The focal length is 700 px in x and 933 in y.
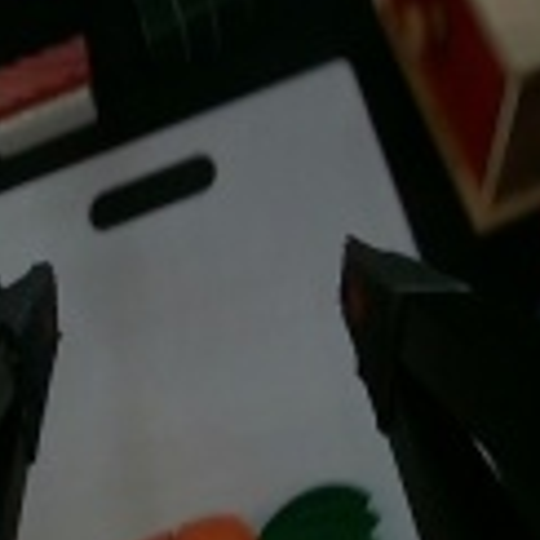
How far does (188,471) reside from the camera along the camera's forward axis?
34.9 cm

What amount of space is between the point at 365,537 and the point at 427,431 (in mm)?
214

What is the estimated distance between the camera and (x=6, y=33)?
46.9cm

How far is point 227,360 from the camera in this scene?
1.207 ft

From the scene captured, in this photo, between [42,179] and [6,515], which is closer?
[6,515]

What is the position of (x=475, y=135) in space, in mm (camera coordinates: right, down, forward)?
(102, -51, 364)

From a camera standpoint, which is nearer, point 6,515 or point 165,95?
point 6,515

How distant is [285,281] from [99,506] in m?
0.13

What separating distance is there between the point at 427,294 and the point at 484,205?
0.889 ft

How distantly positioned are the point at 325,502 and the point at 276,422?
0.04 m

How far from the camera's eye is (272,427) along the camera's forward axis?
0.35 meters

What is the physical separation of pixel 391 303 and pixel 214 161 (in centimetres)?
29.8

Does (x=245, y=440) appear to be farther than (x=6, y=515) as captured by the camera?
Yes

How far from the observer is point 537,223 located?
15.17 inches

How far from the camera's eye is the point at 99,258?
39.5 cm

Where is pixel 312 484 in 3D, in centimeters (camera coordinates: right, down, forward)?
(1.9, 7.6, 34.3)

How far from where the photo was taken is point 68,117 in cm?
42.3

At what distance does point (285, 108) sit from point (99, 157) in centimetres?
11.6

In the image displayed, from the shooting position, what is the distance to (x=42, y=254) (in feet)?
1.31

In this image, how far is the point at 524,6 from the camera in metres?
0.31

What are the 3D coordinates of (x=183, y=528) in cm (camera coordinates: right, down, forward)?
(-3.9, 8.7, 31.8)
